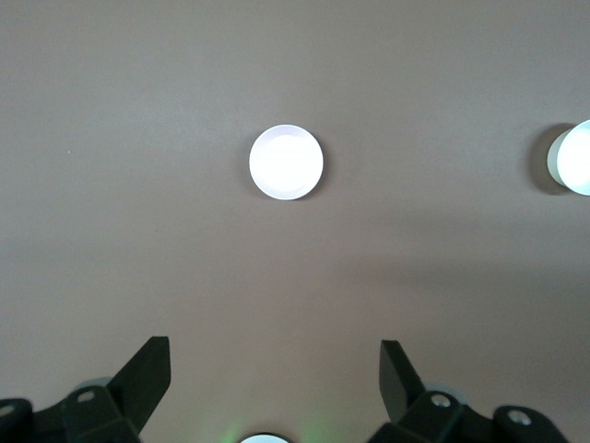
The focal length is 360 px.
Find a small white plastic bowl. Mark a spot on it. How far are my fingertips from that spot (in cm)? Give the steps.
Where the fingertips would meet: at (275, 360), depth ≈ 16.4 cm
Small white plastic bowl: at (286, 154), depth ≈ 61.0 cm
Forward = object depth - fingertip depth = 61.0 - 16.4 = 44.6 cm
Right of the fingertips ≈ -1.0 cm
Down from the fingertips ≈ -18.3 cm
Total distance = √(forward² + right² + down²) = √(44.6² + (-1.0)² + (-18.3)²) = 48.2 cm
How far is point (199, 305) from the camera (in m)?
0.659
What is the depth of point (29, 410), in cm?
10.0
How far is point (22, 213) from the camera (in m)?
0.647
